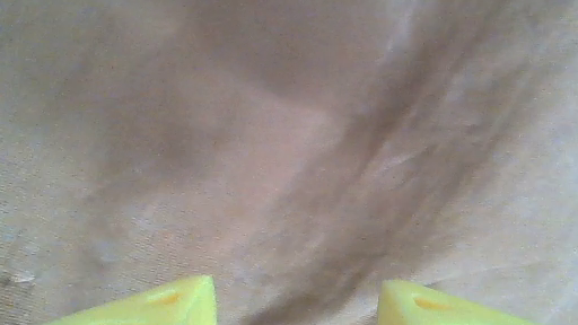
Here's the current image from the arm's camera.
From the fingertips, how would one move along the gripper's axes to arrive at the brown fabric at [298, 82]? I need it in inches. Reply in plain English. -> Roughly 0.0 inches to the left, 1.0 inches up and 2.6 inches forward.
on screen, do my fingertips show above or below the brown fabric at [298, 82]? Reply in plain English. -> The fingertips appear below the brown fabric at [298, 82] in the frame.
